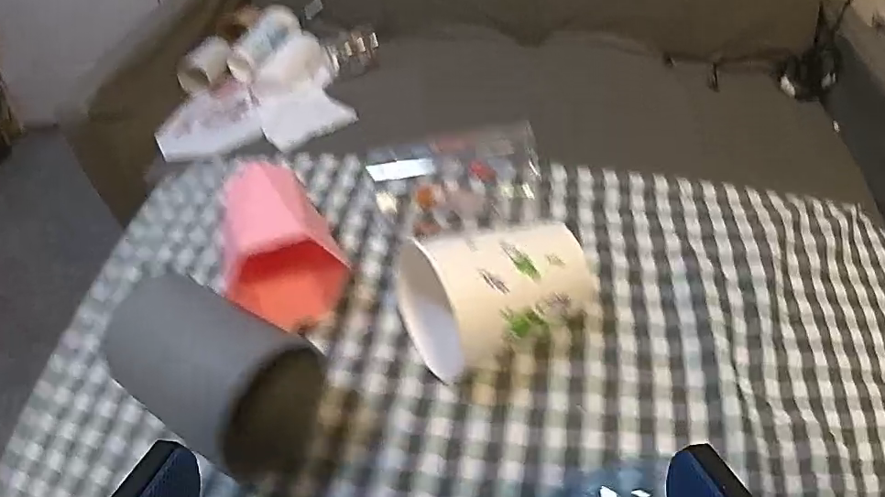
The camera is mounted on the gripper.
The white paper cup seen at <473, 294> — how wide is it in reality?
5.6 centimetres
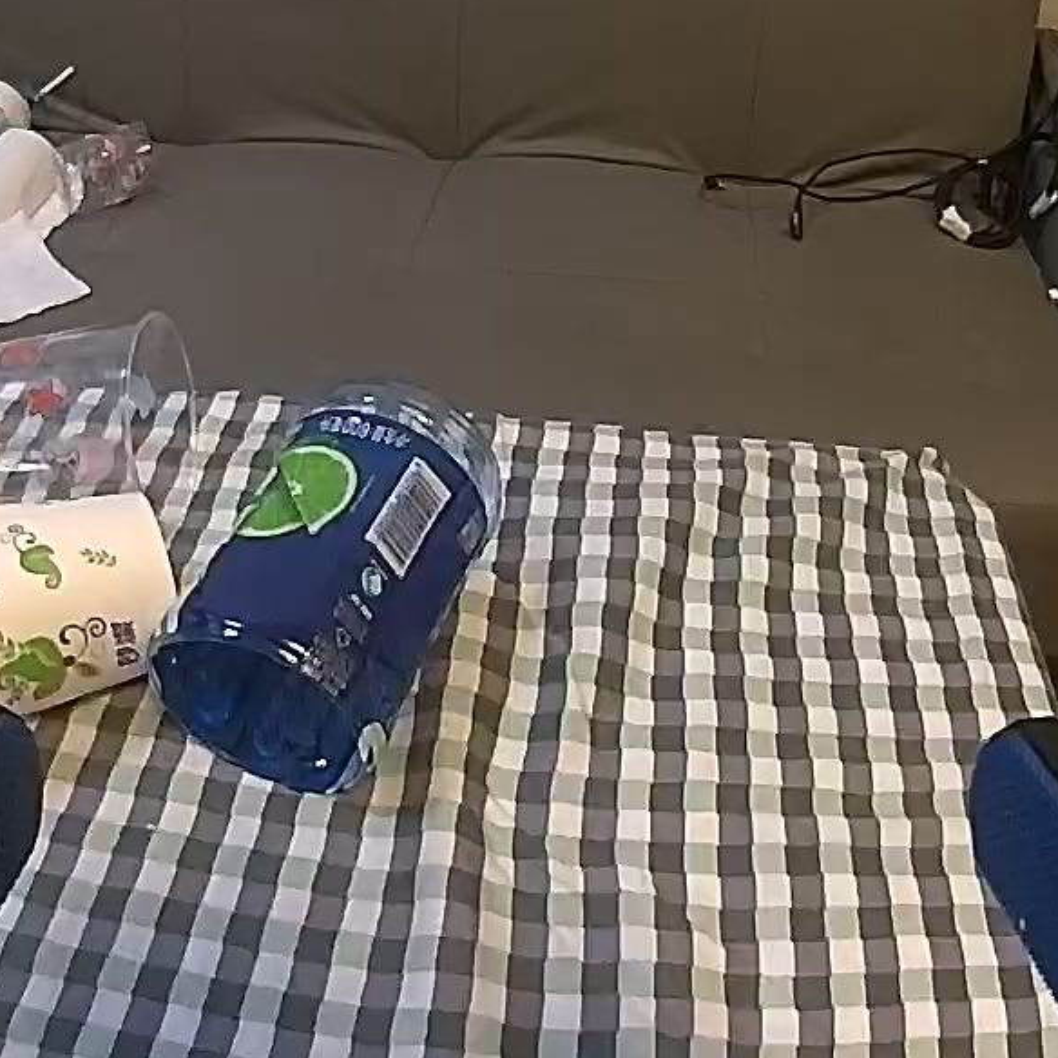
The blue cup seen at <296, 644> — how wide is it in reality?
6.1 centimetres
